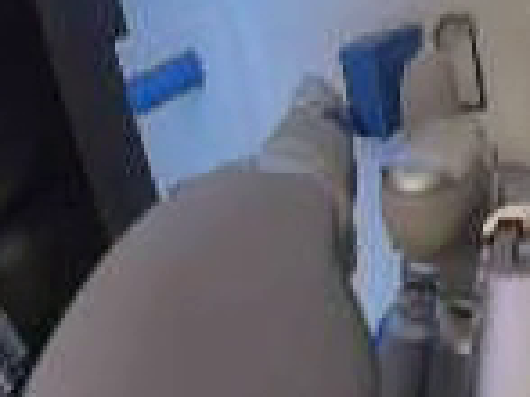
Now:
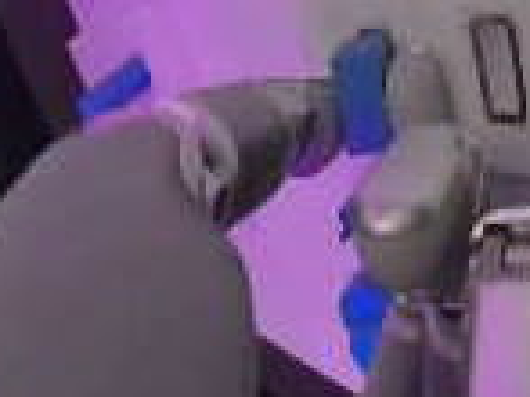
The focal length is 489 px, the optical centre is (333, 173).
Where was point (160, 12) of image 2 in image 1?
[223, 7]
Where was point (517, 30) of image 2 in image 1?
out of view
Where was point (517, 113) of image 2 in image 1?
out of view
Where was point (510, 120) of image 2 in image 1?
out of view
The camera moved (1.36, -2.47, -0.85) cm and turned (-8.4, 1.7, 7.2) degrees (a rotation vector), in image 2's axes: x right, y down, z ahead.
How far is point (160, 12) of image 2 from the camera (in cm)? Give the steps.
Match in image 1: (223, 7)
Lens distortion: too large to triangulate
Depth by eye ≈ 20.7 cm
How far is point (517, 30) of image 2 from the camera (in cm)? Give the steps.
Match in image 1: out of view, so can't triangulate
Depth by eye ≈ 10.4 cm
